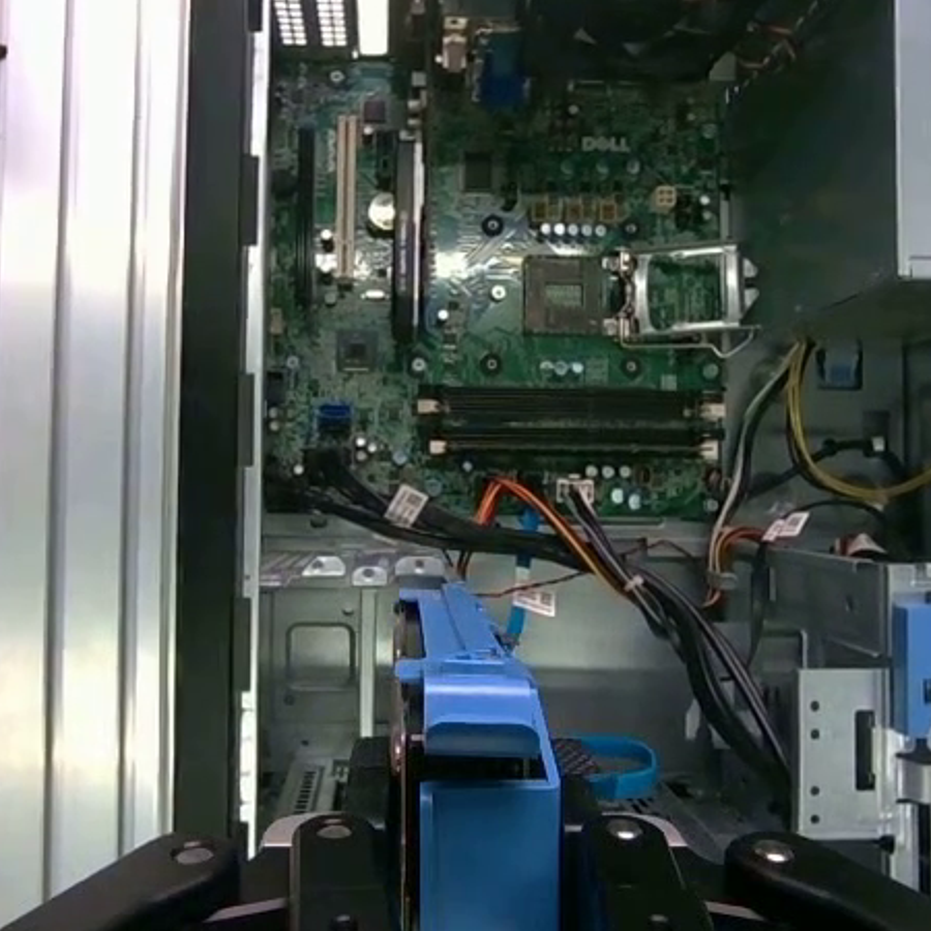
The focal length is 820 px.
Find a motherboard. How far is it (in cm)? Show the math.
Location: (501, 265)
Edges: (485, 476), (510, 88)
Apparent size = √((510 − 485)² + (476 − 88)²) = 389 px
Actual size ≈ 20.8 cm
Distance from the camera = focal length × actual size / apparent size = 820 × 20.8 / 389 = 43.8 cm
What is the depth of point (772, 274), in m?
0.40
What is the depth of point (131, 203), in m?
0.45
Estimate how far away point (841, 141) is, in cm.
34.0
